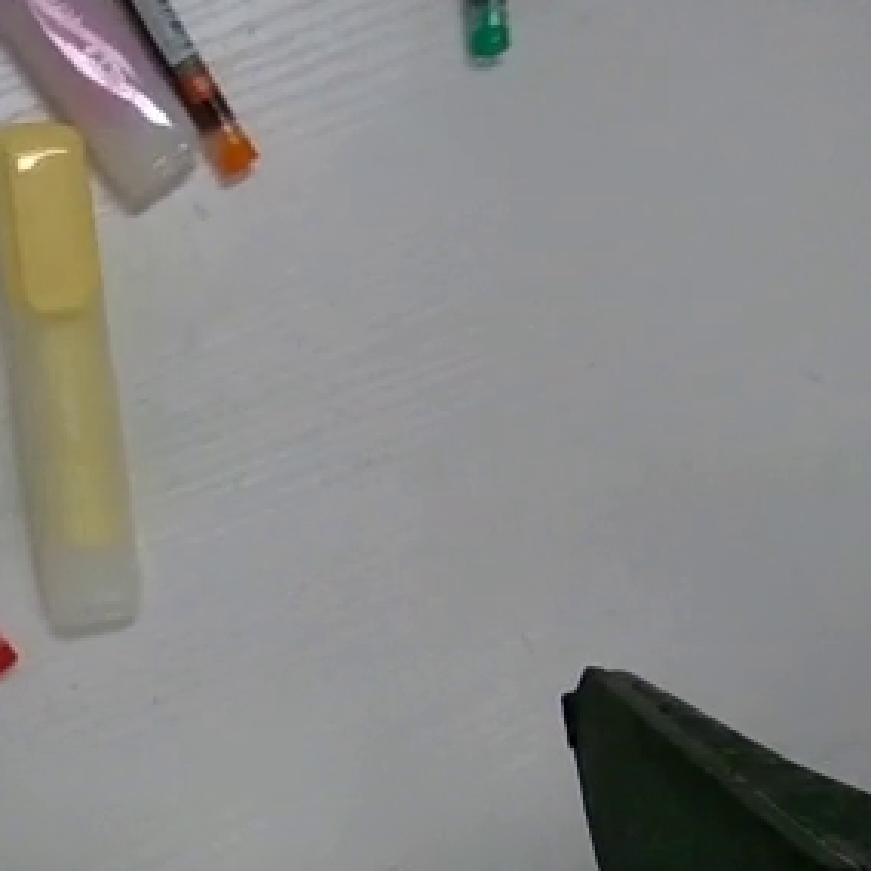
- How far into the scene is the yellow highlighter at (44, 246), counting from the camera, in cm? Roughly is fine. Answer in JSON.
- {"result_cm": 28}
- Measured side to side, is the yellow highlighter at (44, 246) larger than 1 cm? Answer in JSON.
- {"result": true}
